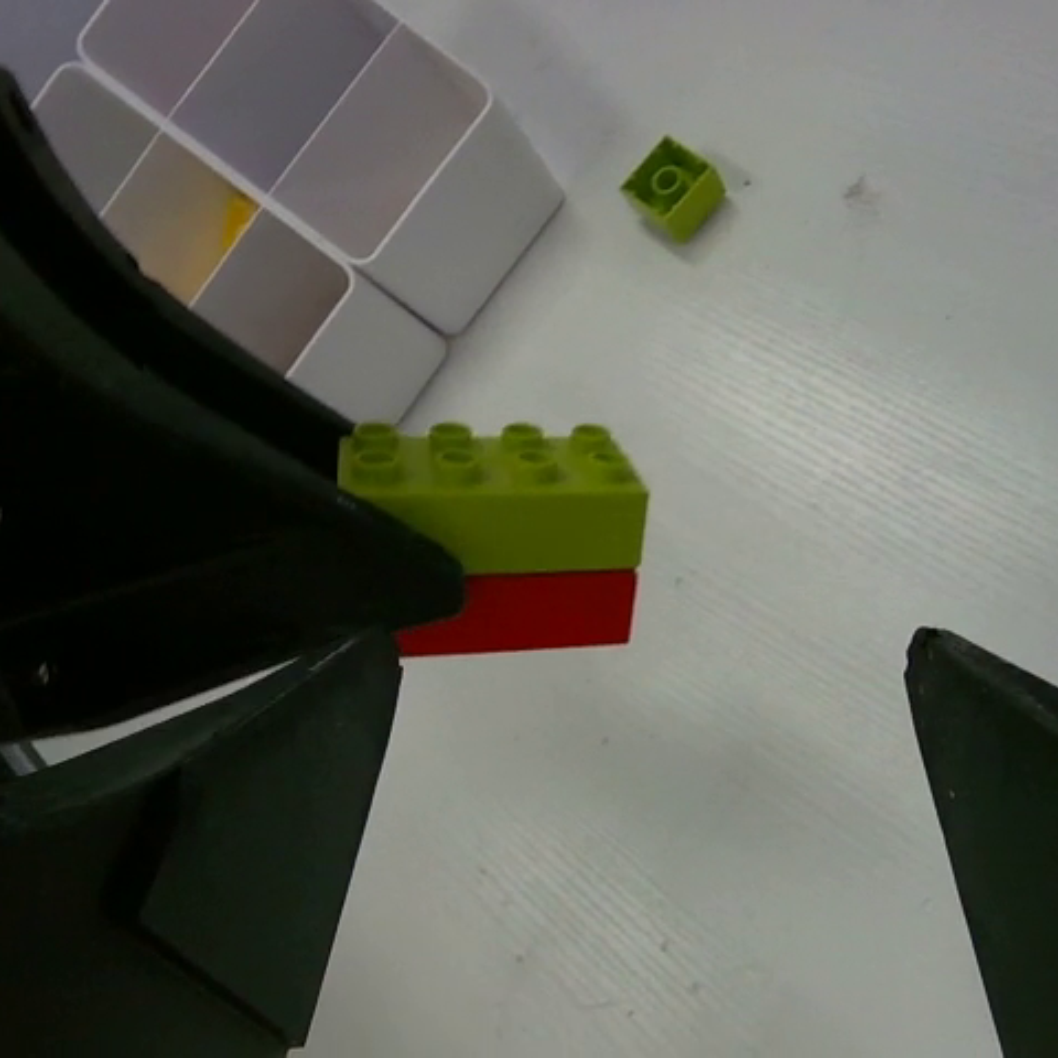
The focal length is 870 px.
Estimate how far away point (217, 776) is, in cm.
9.0
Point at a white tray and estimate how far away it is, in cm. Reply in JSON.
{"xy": [468, 208], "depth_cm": 37.5}
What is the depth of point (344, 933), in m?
0.361
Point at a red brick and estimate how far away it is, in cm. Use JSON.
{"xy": [525, 611], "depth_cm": 18.9}
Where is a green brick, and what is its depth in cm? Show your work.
Position in the image: (510, 497)
Edges: (366, 499), (646, 499)
Span in pixels = 646 − 366 = 280 px
Actual span ≈ 5.7 cm
Distance = focal length × actual span / span in pixels = 870 × 5.7 / 280 = 17.7 cm
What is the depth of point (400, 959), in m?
0.348
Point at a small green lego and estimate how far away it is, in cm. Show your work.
Position in the image: (675, 186)
Edges: (645, 161), (707, 216)
Span in pixels = √((707 − 645)² + (216 − 161)²) = 83 px
Actual span ≈ 3.7 cm
Distance = focal length × actual span / span in pixels = 870 × 3.7 / 83 = 38.8 cm
